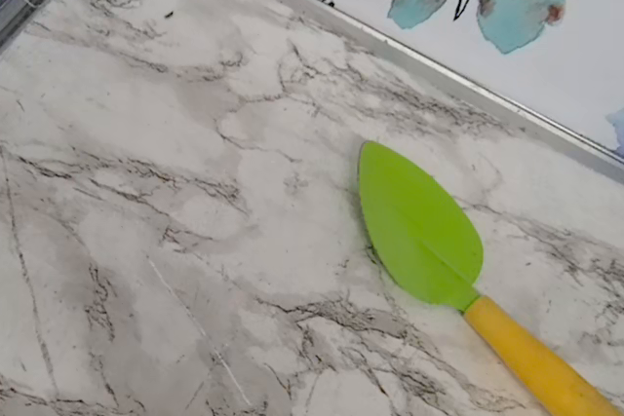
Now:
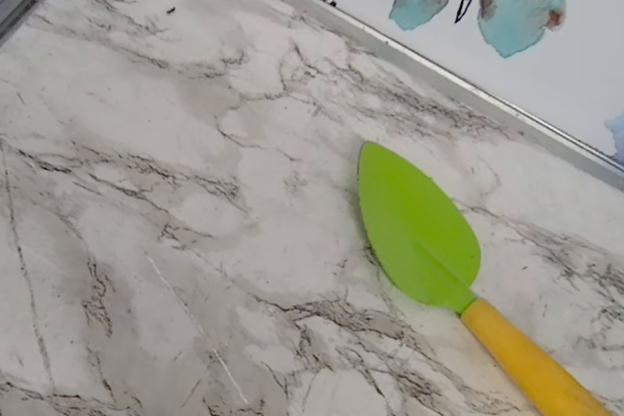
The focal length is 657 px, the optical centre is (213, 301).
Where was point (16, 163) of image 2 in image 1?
[16, 170]
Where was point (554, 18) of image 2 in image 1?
[553, 13]
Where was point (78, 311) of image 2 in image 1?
[80, 316]
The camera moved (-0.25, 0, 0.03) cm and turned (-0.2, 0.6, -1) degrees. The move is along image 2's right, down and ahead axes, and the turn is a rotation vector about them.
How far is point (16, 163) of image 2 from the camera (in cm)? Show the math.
In image 1: (16, 170)
Lens distortion: small, but non-square pixels can throw off triangulation
Depth by eye ≈ 36.1 cm
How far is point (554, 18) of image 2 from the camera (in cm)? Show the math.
In image 1: (553, 13)
Lens distortion: small, but non-square pixels can throw off triangulation
Depth by eye ≈ 45.4 cm
